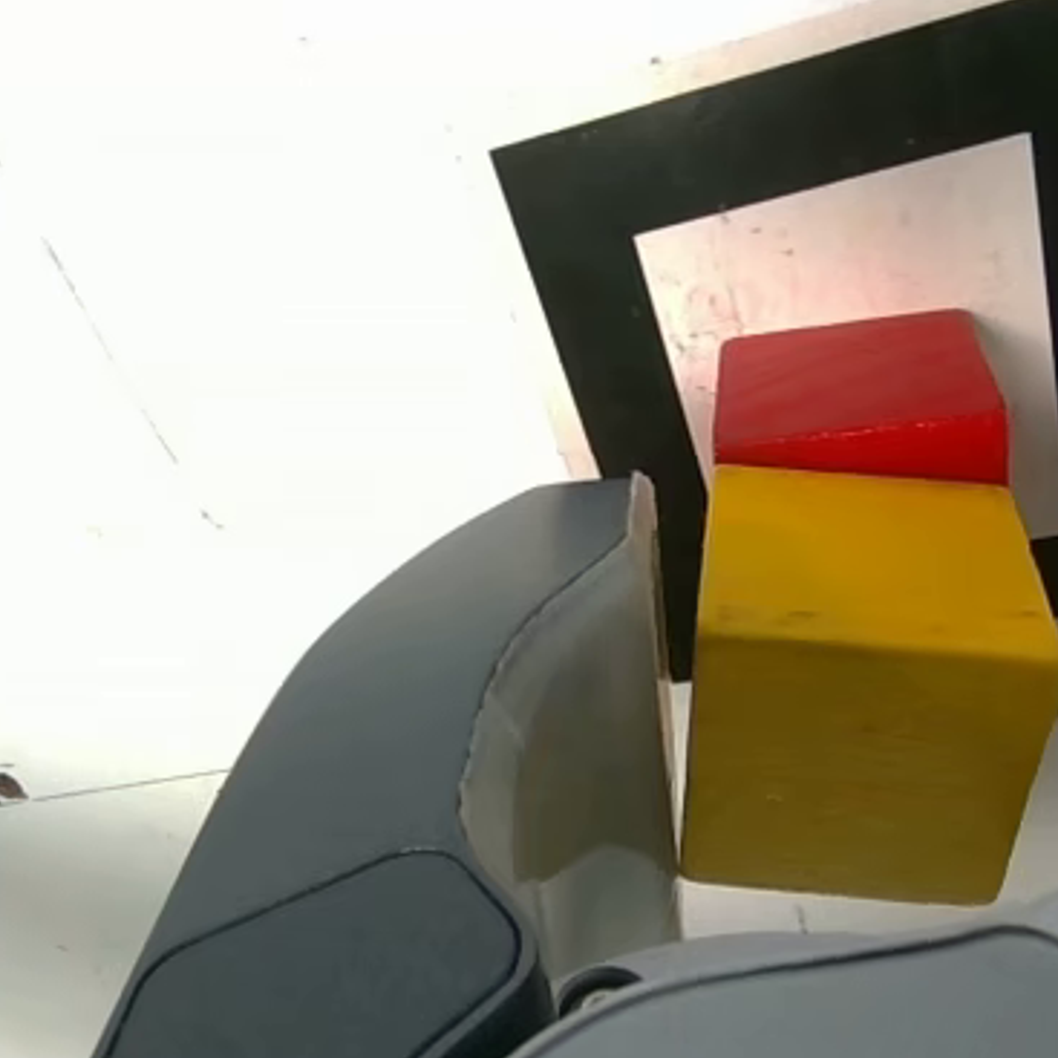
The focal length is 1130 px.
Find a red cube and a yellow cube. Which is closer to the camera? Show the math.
Red cube: pixel (892, 399), depth ≈ 15.6 cm
Yellow cube: pixel (877, 644), depth ≈ 11.8 cm
Comparison: 11.8 < 15.6
Closer: yellow cube
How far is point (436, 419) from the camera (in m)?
0.200
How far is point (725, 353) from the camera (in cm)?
18.2
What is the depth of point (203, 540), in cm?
22.0
